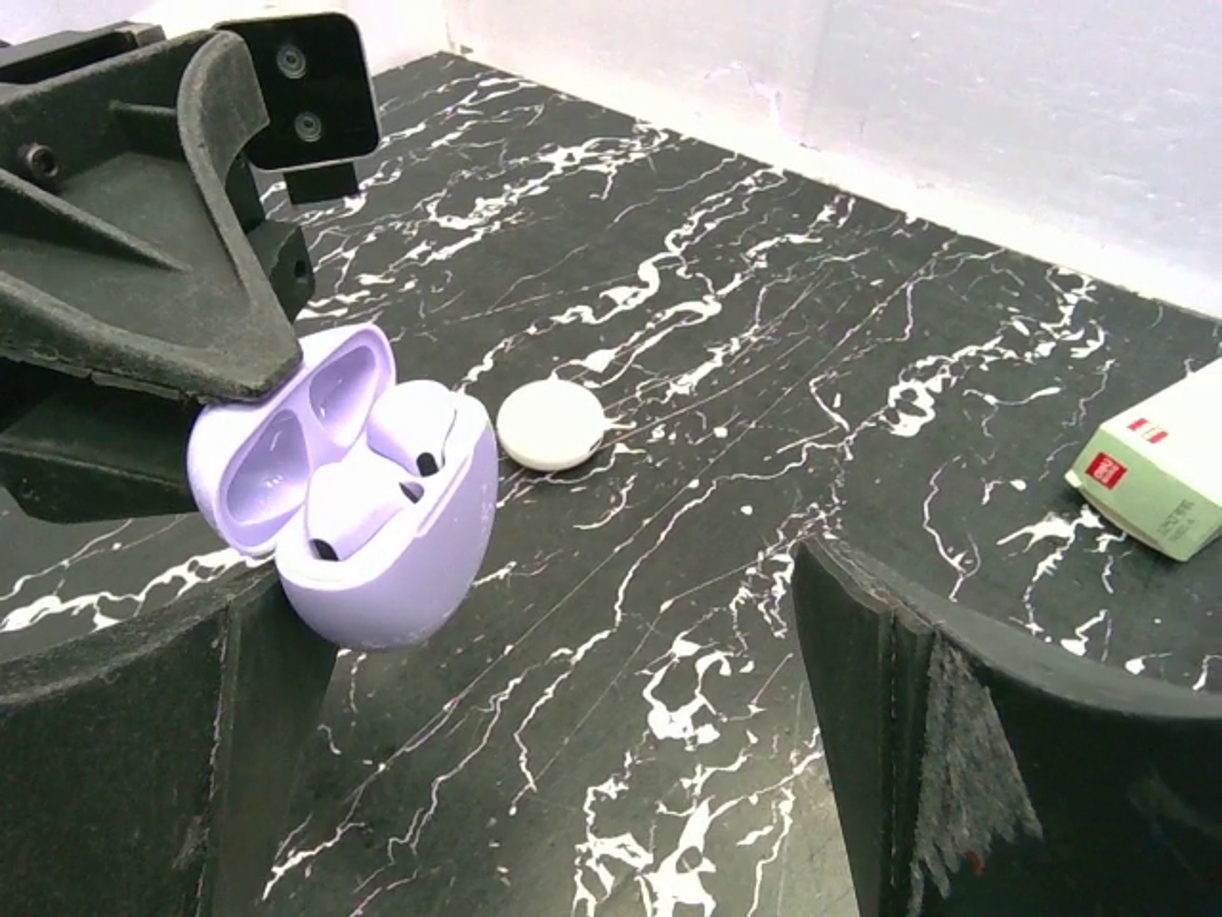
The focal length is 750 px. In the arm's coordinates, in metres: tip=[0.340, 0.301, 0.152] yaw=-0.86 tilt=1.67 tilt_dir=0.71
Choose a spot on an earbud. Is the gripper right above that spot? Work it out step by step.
Earbud: at (409, 425)
Spot straight below the gripper: (591, 811)
Gap right in the picture ≈ -0.026 m
Gap up in the picture ≈ 0.001 m
Picture right, in the arm's axes = (cos(yaw), sin(yaw)) = (cos(-0.86), sin(-0.86)) = (0.652, -0.758)
Picture up, in the arm's axes = (-sin(yaw), cos(yaw)) = (0.758, 0.652)
Move = gap right × picture right + gap up × picture up = -0.026 × (0.652, -0.758) + 0.001 × (0.758, 0.652) = (-0.016, 0.020) m
Target = tip + move = (0.340, 0.301) + (-0.016, 0.020) = (0.324, 0.321) m
Distance to move = √((-0.016)² + 0.020²) = 0.026 m
Lined up (within 0.02 m)? 0.026 ≥ 0.02, so no
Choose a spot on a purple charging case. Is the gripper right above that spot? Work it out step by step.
Purple charging case: at (384, 597)
Spot straight below the gripper: (591, 811)
Gap right in the picture ≈ -0.027 m
Gap up in the picture ≈ -0.027 m (measured in the arm's xy plane; from this camera angle, the point appears above the landing spot)
Picture right, in the arm's axes = (cos(yaw), sin(yaw)) = (cos(-0.86), sin(-0.86)) = (0.652, -0.758)
Picture up, in the arm's axes = (-sin(yaw), cos(yaw)) = (0.758, 0.652)
Move = gap right × picture right + gap up × picture up = -0.027 × (0.652, -0.758) + (-0.027) × (0.758, 0.652) = (-0.038, 0.003) m
Target = tip + move = (0.340, 0.301) + (-0.038, 0.003) = (0.302, 0.304) m
Distance to move = √((-0.038)² + 0.003²) = 0.038 m
Lined up (within 0.02 m)? 0.038 ≥ 0.02, so no
